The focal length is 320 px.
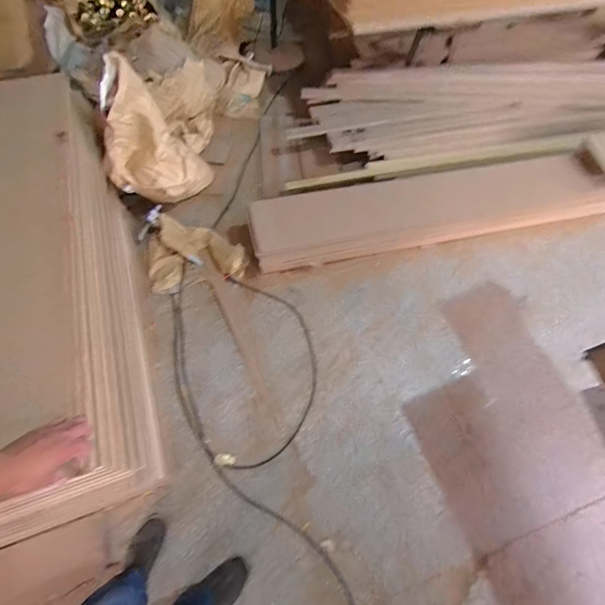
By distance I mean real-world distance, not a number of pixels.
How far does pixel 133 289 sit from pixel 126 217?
0.40 m

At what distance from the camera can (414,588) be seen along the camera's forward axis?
104.3cm

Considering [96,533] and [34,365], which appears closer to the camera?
[34,365]

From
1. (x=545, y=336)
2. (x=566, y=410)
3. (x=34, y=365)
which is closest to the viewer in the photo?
(x=34, y=365)

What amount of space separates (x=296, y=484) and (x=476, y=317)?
1.05m

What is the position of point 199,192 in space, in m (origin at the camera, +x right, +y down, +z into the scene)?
(-0.502, -0.535, 1.532)

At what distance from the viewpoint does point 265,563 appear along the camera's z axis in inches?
40.52

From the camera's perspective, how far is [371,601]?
1024mm

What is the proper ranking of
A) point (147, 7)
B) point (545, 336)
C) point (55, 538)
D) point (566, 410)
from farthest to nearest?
point (147, 7) → point (545, 336) → point (566, 410) → point (55, 538)

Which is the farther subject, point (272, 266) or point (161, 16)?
point (161, 16)

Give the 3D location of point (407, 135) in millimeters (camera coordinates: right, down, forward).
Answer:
(572, -911, 1721)

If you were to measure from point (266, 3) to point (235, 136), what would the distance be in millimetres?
868

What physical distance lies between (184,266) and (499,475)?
153.1 cm

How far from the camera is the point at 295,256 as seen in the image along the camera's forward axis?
1.39 meters

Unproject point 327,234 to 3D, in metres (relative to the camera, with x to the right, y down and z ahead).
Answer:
(0.110, -0.300, 1.399)

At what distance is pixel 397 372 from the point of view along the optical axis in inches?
51.86

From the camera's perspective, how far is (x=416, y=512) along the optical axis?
44.29 inches

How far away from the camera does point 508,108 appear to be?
1869 mm

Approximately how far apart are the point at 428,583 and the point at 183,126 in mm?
2087

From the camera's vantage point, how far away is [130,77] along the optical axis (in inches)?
41.53

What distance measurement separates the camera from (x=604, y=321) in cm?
151.0

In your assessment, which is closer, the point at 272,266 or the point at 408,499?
the point at 408,499

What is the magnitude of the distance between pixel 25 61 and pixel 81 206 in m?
1.10
